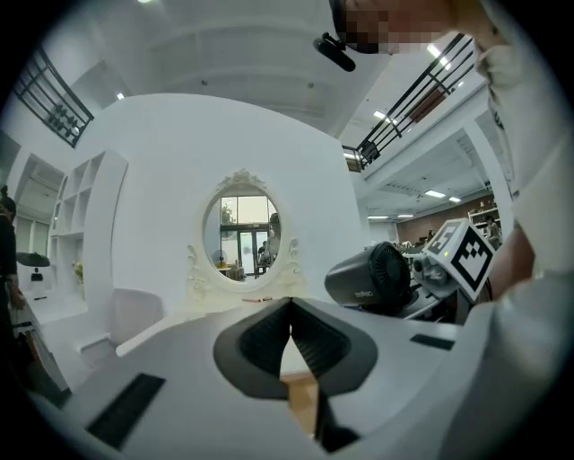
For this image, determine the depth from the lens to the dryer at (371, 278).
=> 4.8 inches
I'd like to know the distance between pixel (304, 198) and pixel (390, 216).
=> 201.9 inches
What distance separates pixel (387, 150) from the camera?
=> 81.4 inches
